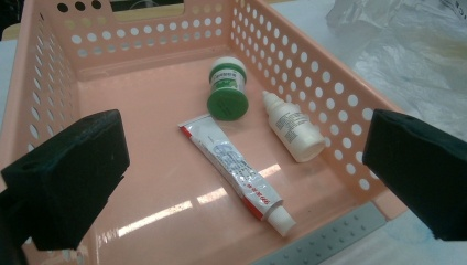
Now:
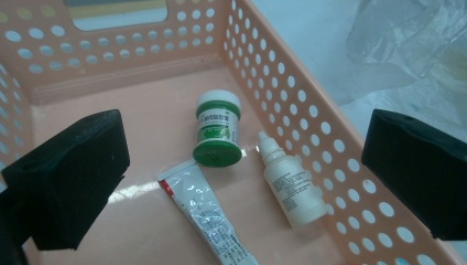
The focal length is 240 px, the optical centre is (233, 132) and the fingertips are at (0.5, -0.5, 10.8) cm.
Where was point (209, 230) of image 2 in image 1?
[222, 156]
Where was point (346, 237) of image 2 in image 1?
[343, 161]
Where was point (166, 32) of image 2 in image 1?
[184, 24]
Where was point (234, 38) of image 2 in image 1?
[238, 25]
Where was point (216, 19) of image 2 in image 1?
[223, 13]
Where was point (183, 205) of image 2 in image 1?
[200, 142]
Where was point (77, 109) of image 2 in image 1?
[113, 85]
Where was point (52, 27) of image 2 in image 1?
[97, 16]
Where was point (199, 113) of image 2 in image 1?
[212, 76]
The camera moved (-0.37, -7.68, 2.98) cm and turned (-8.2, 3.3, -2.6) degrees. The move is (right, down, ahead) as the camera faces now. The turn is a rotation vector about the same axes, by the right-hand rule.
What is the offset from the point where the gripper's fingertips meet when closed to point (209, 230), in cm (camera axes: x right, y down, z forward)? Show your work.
Match in image 1: (222, 156)
Lens distortion: small
Corrected for the turn = (222, 156) rotated by (8.2, -3.3, 2.6) degrees = (208, 121)
Shift in y = 121 − 230 = -109 px
Pixels from centre = 121 − 132 = -11 px
Depth = (focal length × move down − pixels from centre × move ahead) / shift = (240 × (-7.68) − (-11) × 2.98) / (-109) = (-1843.2 − (-32.78)) / (-109) = -1810.42 / (-109) = 16.6 cm
Right of the camera = (x − centre x) × depth / focal length = (209 − 233) × 16.6 / 240 = -1.7 cm
Down from the camera = (y − centre y) × depth / focal length = (230 − 132) × 16.6 / 240 = 6.8 cm
Offset = (right, down, depth) − fingertips = (-1.7, 6.8, 16.6) − (0.5, -0.5, 10.8) = (-2.2, 7.3, 5.8) cm
If I closed now, would that point be between the fingertips? no
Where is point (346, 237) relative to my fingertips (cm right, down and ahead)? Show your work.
Match in image 1: (343, 161)
Lens distortion: small
Corrected for the turn = (343, 161) rotated by (8.2, -3.3, 2.6) degrees = (325, 131)
Shift in y = 131 − 237 = -106 px
Pixels from centre = 131 − 132 = -1 px
Depth = (focal length × move down − pixels from centre × move ahead) / shift = (240 × (-7.68) − (-1) × 2.98) / (-106) = (-1843.2 − (-2.98)) / (-106) = -1840.22 / (-106) = 17.4 cm
Right of the camera = (x − centre x) × depth / focal length = (346 − 233) × 17.4 / 240 = 8.2 cm
Down from the camera = (y − centre y) × depth / focal length = (237 − 132) × 17.4 / 240 = 7.6 cm
Offset = (right, down, depth) − fingertips = (8.2, 7.6, 17.4) − (0.5, -0.5, 10.8) = (7.7, 8.1, 6.6) cm
If I closed now, would that point be between the fingertips? no
